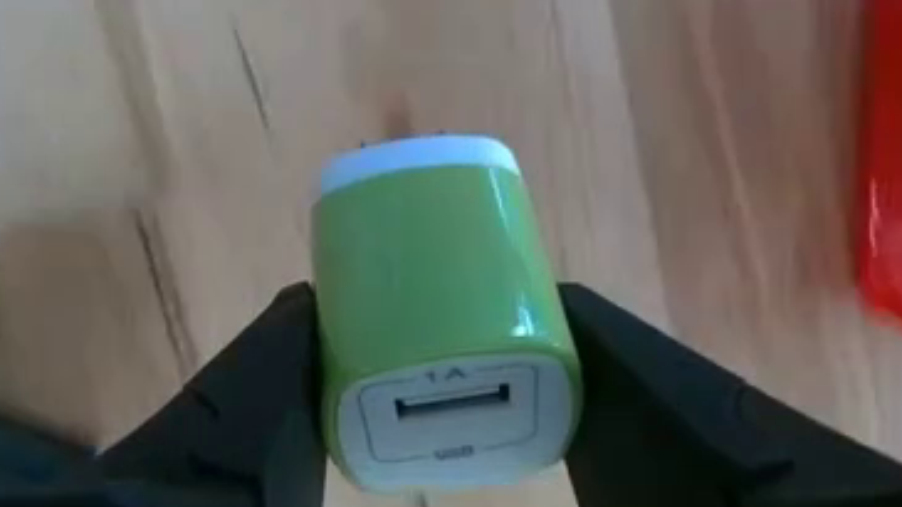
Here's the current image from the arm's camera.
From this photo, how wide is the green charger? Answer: Somewhere near 26 millimeters.
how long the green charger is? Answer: Around 41 millimeters long.
